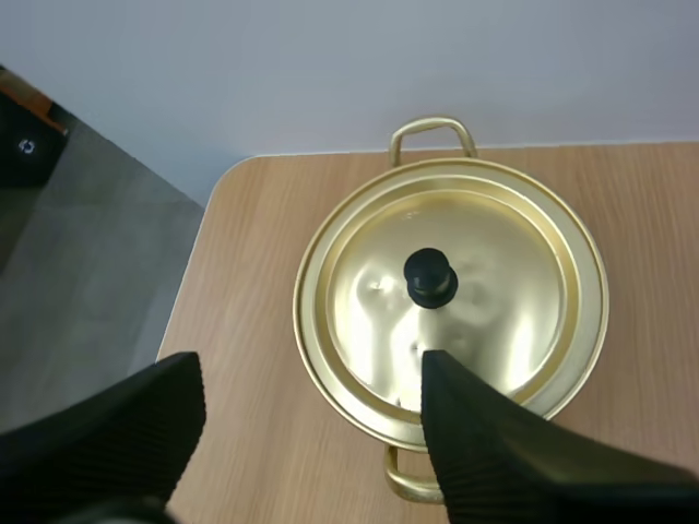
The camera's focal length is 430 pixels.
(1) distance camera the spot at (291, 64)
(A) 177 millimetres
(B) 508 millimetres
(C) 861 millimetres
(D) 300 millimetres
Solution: (D)
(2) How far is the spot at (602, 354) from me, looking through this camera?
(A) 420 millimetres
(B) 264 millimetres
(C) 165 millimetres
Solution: (B)
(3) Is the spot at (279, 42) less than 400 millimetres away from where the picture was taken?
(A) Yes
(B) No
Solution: (A)
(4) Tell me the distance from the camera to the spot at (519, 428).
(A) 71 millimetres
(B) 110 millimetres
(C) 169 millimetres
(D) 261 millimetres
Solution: (A)
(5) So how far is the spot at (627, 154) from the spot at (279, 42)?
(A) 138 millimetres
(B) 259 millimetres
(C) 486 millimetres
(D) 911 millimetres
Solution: (B)
